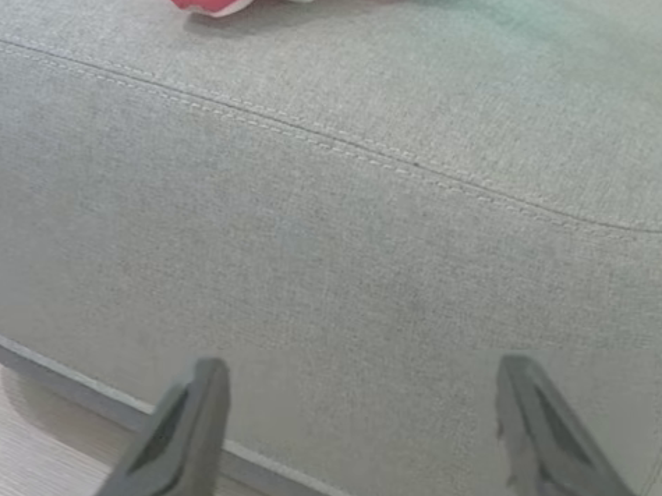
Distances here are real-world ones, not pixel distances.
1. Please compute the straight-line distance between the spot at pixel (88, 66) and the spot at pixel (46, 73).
2.6 cm
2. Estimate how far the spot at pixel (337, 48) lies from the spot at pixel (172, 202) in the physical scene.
11.9 cm
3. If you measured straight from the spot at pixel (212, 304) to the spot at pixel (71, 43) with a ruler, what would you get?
16.0 cm
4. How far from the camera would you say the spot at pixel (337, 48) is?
36.6 cm
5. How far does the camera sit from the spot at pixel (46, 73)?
38.8 cm
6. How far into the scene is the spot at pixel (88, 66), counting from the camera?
38.0 cm
